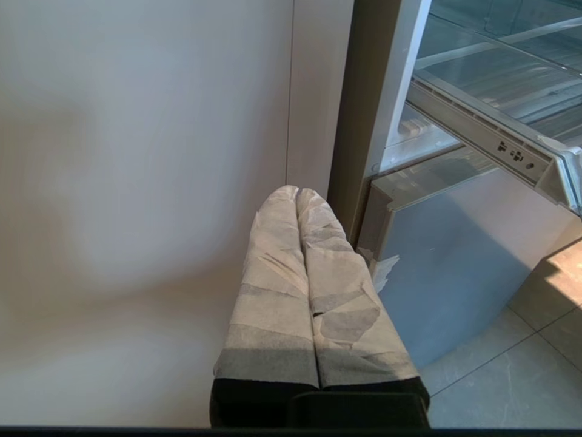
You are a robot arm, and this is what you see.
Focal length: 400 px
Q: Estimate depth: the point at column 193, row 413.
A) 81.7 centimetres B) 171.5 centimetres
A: A)
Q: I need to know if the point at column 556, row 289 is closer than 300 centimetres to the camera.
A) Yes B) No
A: A)
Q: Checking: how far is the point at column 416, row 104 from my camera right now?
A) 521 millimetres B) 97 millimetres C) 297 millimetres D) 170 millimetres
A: A)
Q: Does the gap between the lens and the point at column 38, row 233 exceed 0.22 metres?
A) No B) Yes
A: B)
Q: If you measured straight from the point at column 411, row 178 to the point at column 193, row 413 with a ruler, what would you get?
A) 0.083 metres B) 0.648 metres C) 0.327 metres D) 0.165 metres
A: B)
